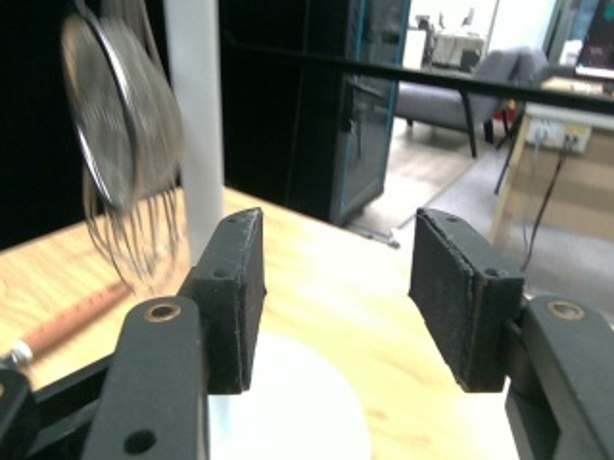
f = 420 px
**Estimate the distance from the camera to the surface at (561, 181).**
1.36 meters

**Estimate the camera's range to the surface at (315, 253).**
0.54 meters

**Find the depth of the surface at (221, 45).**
1.41 meters

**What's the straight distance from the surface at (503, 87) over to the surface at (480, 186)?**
1.75 meters

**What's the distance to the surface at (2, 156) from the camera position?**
1.06 meters

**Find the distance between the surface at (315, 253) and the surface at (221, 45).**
1.14 meters

